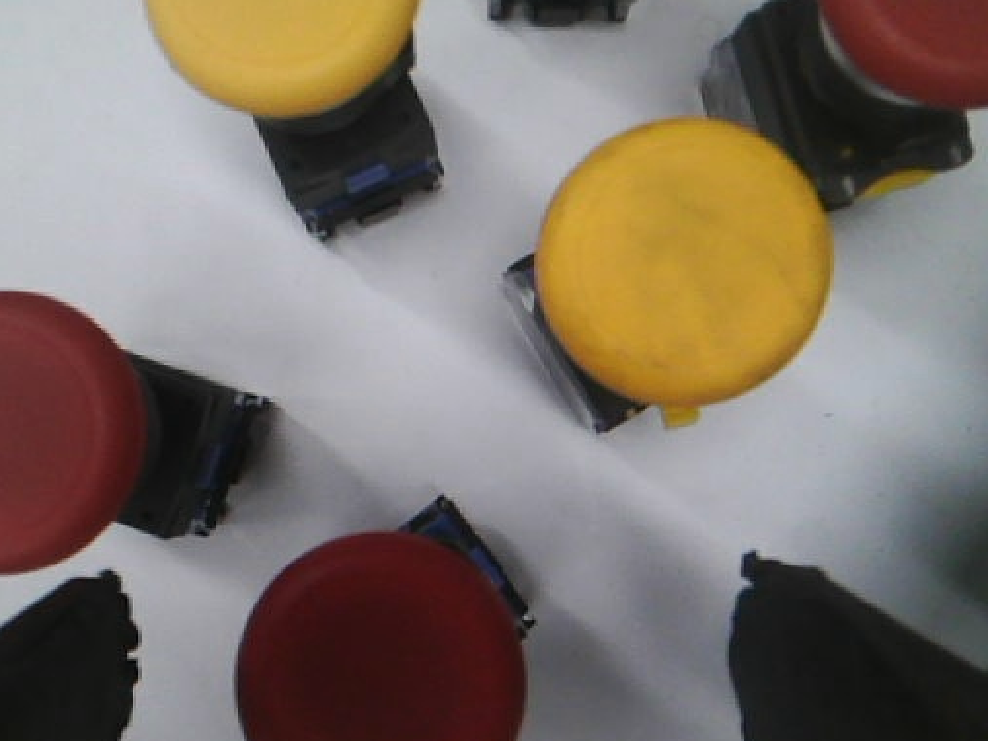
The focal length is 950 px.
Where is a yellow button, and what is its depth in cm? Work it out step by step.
Position in the image: (686, 238)
Endpoints: (565, 348), (803, 175)
Apparent size = √((803 − 565)² + (348 − 175)²) = 294 px
True size ≈ 3.8 cm
Depth = focal length × true size ÷ apparent size = 950 × 3.8 ÷ 294 = 12.3 cm
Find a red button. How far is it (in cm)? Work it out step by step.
Position in the image: (379, 681)
Endpoints: (236, 682), (525, 682)
Apparent size = 525 − 236 = 289 px
True size ≈ 3.8 cm
Depth = focal length × true size ÷ apparent size = 950 × 3.8 ÷ 289 = 12.5 cm
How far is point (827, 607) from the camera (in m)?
0.095
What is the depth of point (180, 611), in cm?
20.0
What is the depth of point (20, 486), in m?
0.127
